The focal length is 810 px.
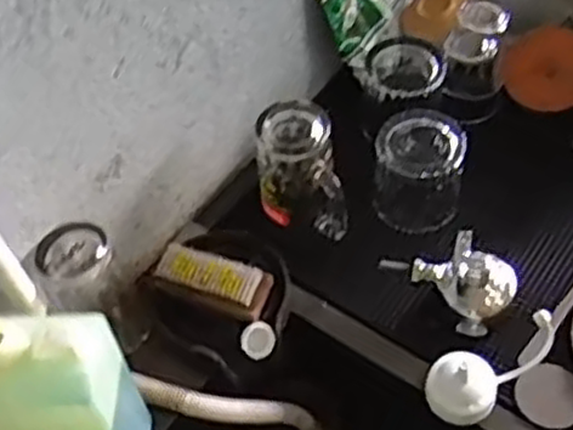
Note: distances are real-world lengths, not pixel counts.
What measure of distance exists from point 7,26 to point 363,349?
40.7 centimetres

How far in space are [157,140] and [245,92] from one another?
0.404ft

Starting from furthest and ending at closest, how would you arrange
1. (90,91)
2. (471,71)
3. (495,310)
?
1. (471,71)
2. (495,310)
3. (90,91)

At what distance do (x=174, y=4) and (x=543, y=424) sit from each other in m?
0.467

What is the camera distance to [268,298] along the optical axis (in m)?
0.740

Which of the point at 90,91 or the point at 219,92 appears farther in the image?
the point at 219,92

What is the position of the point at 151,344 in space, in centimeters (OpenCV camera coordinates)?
(-12.1, 11.6, 73.1)

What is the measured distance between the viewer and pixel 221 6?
0.722 m

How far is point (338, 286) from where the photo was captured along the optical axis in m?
0.928

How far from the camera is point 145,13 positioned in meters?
0.652

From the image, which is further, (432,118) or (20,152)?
(432,118)

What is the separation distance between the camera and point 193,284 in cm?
73.3

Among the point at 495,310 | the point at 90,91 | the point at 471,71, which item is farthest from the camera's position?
the point at 471,71

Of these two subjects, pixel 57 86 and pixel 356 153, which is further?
pixel 356 153

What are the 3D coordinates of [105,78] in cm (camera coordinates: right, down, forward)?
(-14.3, -10.7, 64.3)

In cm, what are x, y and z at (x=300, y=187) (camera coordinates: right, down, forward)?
(1.3, -2.5, 75.9)

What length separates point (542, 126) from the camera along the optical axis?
0.877 m

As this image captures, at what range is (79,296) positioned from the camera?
0.662 m

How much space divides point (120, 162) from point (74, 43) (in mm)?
137

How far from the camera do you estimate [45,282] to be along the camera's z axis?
2.121 feet

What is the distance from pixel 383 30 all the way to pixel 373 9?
0.035 metres

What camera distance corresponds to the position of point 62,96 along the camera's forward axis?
613mm

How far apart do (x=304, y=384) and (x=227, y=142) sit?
0.263 metres
